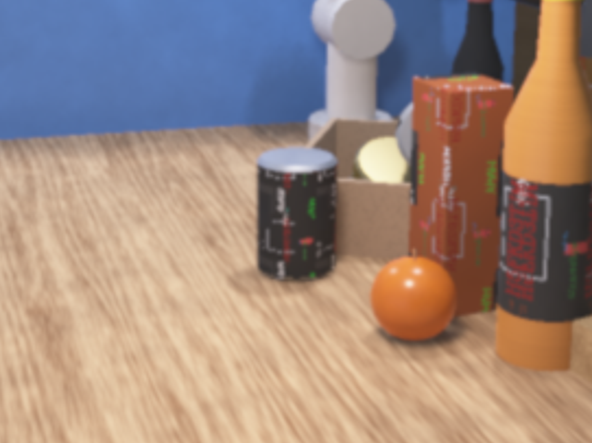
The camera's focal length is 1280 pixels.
So how far away from us is the spot at pixel (505, 238) in this picture? Round it.
1.0 m.
I need the actual distance from the box located at (459, 182) to the spot at pixel (101, 38), not the on-screen one. Round it.
0.8 m.
i need the depth for the box located at (459, 182)
Round it.
1.1 m.
Could you check which is nearer to the camera, the spot at pixel (372, 57) or the spot at pixel (466, 225)?
The spot at pixel (466, 225).
